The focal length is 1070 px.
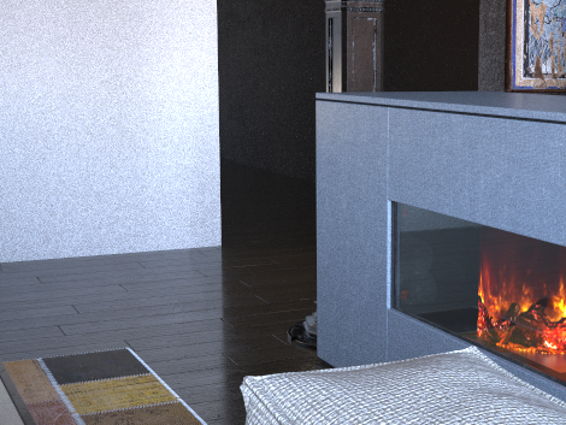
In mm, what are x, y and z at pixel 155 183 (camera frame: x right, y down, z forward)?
(-611, -140, 5307)

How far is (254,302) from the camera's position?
4191 mm

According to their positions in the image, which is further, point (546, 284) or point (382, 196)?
point (382, 196)

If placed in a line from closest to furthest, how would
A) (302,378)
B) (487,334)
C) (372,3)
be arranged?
(302,378) < (487,334) < (372,3)

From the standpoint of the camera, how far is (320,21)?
7867 millimetres

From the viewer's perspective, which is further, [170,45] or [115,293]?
[170,45]

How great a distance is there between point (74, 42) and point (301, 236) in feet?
5.03

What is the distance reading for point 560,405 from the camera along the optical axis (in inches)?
37.4

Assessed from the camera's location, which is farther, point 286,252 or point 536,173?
point 286,252

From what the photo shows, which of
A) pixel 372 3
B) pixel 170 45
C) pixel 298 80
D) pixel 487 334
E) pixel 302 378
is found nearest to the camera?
pixel 302 378

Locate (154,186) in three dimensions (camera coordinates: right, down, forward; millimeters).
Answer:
(-617, -128, 5307)

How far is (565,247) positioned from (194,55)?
341cm

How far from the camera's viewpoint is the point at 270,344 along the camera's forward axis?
11.7ft

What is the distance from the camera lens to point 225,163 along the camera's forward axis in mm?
9688

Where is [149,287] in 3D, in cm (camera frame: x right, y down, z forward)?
(-54, 31, 451)

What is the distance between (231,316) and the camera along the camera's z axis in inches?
157

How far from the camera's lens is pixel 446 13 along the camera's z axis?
6184 millimetres

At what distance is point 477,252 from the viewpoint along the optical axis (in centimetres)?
247

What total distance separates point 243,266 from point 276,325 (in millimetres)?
1110

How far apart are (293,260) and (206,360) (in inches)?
66.2

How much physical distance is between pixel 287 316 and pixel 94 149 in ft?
5.42

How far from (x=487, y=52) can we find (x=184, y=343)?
3.02m

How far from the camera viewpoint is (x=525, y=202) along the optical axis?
7.34 ft
